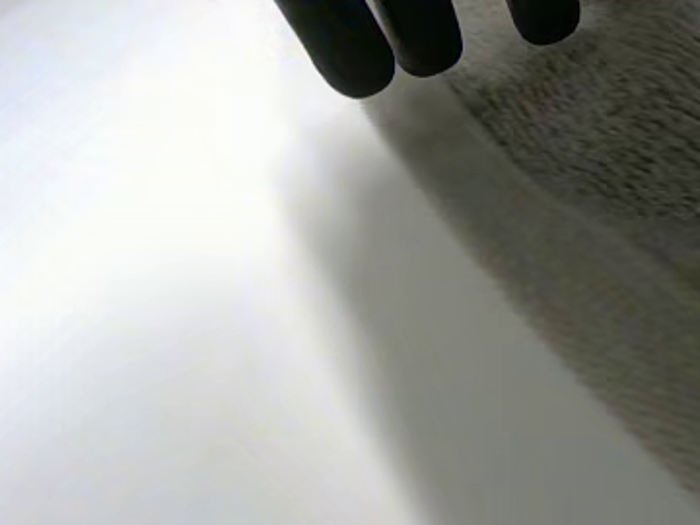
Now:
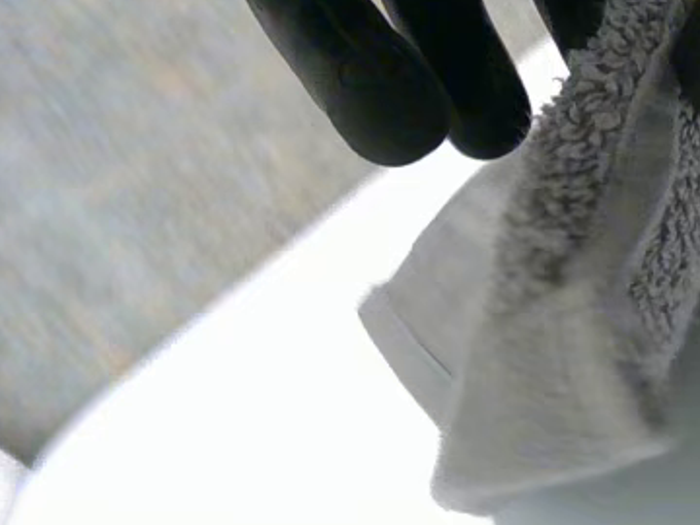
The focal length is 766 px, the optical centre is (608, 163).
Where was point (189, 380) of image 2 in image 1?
out of view
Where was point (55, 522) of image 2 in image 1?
out of view
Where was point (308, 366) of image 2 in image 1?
out of view
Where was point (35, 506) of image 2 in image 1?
out of view
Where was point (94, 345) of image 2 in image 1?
out of view
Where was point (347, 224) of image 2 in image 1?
out of view
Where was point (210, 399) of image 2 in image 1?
out of view
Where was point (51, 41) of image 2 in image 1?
out of view
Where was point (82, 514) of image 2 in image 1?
out of view
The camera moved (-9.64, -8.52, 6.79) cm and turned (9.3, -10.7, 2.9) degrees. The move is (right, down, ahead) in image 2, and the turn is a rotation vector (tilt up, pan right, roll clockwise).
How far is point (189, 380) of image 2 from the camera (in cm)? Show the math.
Match in image 1: out of view, so can't triangulate
Depth ≈ 49.1 cm
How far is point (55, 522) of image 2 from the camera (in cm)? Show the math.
Match in image 1: out of view, so can't triangulate
Depth ≈ 44.3 cm
